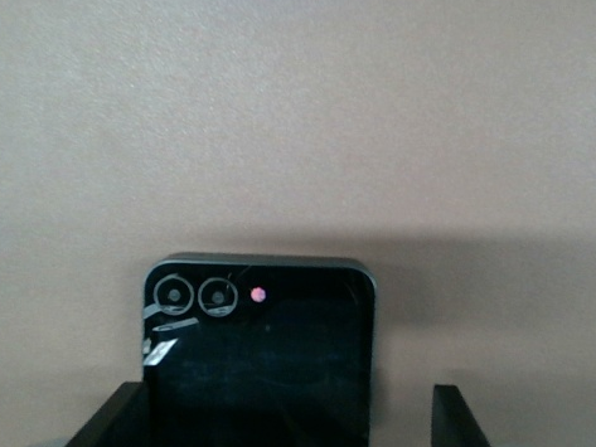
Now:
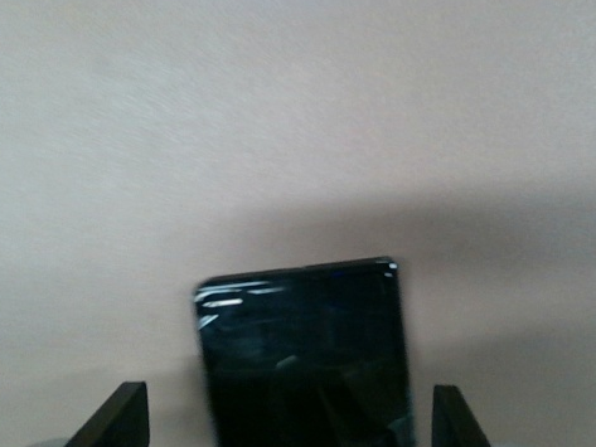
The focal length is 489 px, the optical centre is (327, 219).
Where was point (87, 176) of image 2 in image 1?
[130, 50]
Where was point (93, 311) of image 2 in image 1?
[105, 204]
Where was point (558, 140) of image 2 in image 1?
out of view
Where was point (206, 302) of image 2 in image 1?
moved
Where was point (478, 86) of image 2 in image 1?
[570, 41]
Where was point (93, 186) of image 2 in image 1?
[134, 63]
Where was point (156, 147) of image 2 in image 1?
[215, 34]
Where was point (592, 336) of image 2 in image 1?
out of view
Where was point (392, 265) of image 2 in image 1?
moved
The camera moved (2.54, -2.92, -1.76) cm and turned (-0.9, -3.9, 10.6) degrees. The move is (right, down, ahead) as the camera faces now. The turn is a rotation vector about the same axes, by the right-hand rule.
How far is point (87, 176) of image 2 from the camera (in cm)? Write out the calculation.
Match in image 1: (130, 50)
Lens distortion: small
With the camera's turn undone = (130, 50) rotated by (0.9, 3.9, -10.6) degrees = (139, 81)
Disparity in y = 81 - 176 = -95 px
Pixels from centre = 81 - 219 = -138 px
Depth = (focal length · move down - pixels from centre · move ahead) / disparity = (489 · (-2.92) - (-138) · (-1.76)) / (-95) = (-1427.88 - 242.88) / (-95) = -1670.76 / (-95) = 17.6 cm
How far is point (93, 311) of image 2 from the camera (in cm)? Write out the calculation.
Match in image 1: (105, 204)
Lens distortion: small
With the camera's turn undone = (105, 204) rotated by (0.9, 3.9, -10.6) degrees = (144, 234)
Disparity in y = 234 - 311 = -77 px
Pixels from centre = 234 - 219 = 15 px
Depth = (focal length · move down - pixels from centre · move ahead) / disparity = (489 · (-2.92) - 15 · (-1.76)) / (-77) = (-1427.88 - (-26.4)) / (-77) = -1401.48 / (-77) = 18.2 cm
